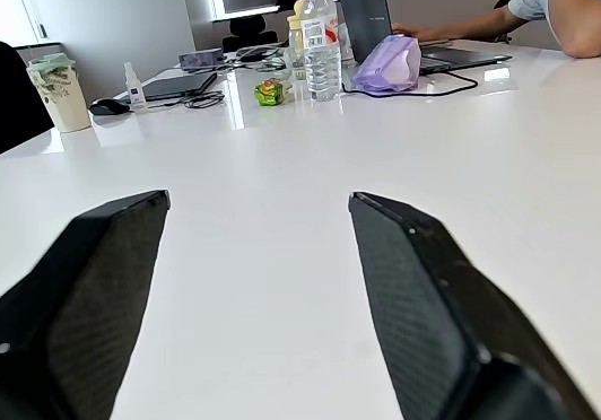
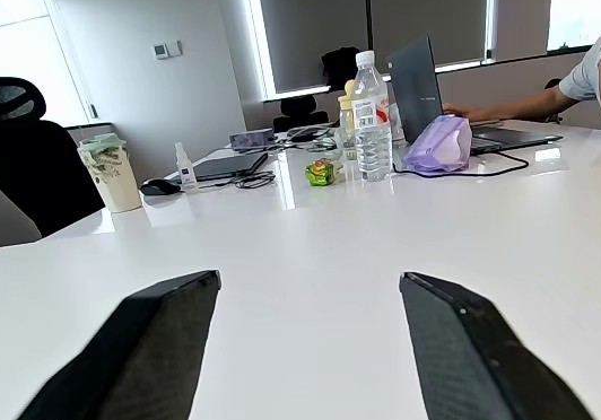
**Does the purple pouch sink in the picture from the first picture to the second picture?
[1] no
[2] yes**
2

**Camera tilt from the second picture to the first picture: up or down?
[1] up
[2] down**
2

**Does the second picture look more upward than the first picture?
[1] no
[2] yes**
2

